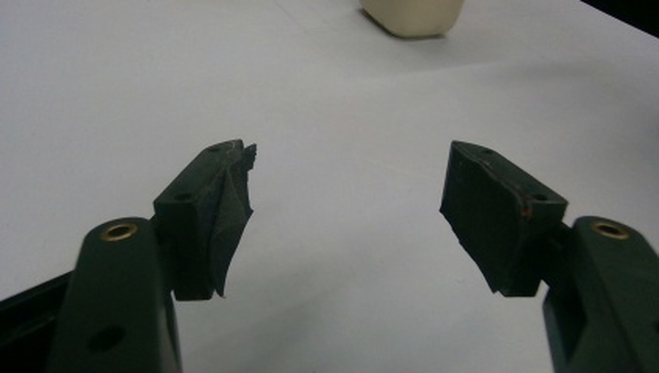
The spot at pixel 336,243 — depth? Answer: about 15.5 cm
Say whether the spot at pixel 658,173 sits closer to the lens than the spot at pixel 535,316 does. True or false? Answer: false
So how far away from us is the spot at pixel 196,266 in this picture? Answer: about 7.6 cm
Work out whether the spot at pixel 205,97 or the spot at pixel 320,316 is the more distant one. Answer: the spot at pixel 205,97
